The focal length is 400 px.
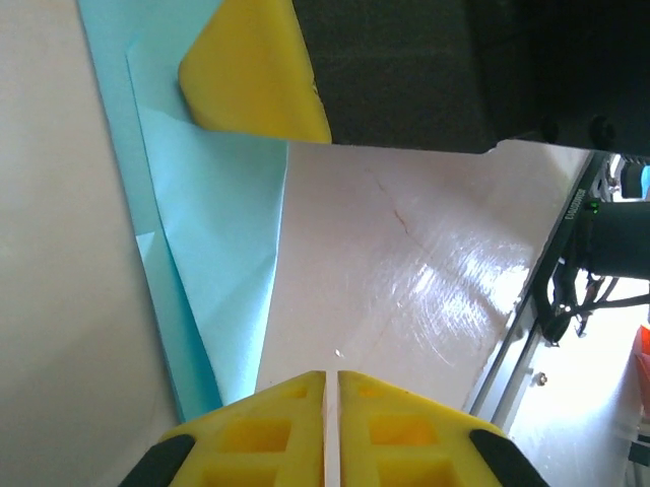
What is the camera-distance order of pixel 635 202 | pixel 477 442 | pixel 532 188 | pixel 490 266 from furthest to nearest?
pixel 635 202 → pixel 532 188 → pixel 490 266 → pixel 477 442

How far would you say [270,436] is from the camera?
2.89 inches

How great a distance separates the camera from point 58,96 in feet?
0.268

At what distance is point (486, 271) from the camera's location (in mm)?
228

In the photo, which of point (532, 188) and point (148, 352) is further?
point (532, 188)

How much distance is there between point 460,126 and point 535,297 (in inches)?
9.86

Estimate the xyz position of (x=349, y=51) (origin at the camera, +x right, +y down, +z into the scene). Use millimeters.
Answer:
(4, -35, 73)

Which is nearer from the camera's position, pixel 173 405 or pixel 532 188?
pixel 173 405

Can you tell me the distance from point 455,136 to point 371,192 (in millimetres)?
73

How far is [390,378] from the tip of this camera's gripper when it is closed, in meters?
0.083

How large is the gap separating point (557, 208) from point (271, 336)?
0.909 ft

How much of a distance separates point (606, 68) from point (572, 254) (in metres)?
0.291

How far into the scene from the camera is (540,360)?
11.74 inches

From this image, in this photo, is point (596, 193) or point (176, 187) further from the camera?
point (596, 193)

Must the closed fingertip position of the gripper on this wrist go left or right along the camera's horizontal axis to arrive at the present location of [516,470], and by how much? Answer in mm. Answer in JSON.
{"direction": "right", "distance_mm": 25}

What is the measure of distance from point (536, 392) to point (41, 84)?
0.338 meters

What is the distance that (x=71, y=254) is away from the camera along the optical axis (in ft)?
0.278

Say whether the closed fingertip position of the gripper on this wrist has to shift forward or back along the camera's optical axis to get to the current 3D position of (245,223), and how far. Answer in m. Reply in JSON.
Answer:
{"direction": "forward", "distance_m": 0.021}

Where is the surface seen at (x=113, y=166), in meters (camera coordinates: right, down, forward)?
(-0.048, -0.017, 0.090)

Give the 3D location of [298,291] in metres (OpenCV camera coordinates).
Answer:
(-0.009, 0.016, 0.130)

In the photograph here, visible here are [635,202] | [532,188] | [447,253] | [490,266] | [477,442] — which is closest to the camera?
[477,442]

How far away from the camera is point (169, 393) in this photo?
102 millimetres

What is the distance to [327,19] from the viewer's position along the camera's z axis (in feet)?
0.233

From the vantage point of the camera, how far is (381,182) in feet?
0.514

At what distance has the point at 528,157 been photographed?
0.867 feet

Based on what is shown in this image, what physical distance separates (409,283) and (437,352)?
0.147 ft

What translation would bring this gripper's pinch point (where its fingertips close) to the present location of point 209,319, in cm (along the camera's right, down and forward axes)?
(-3.3, -1.4, 1.5)
